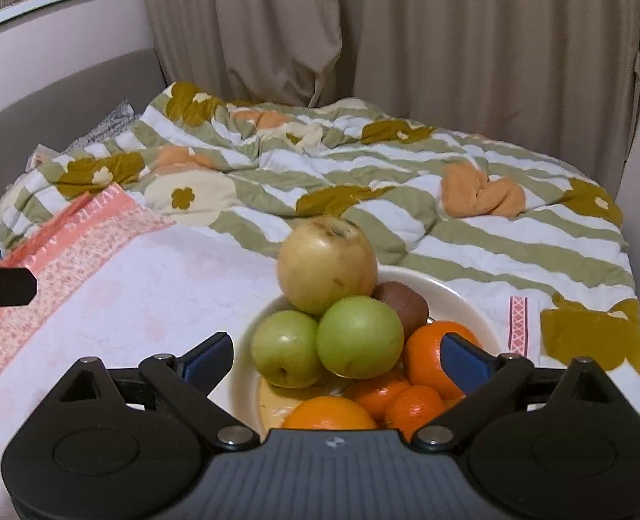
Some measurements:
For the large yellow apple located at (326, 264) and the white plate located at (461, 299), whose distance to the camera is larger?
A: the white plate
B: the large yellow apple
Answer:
A
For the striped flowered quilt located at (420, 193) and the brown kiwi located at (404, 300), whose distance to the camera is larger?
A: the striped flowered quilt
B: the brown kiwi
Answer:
A
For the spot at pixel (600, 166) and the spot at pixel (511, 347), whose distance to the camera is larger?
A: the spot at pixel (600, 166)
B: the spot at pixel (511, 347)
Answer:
A
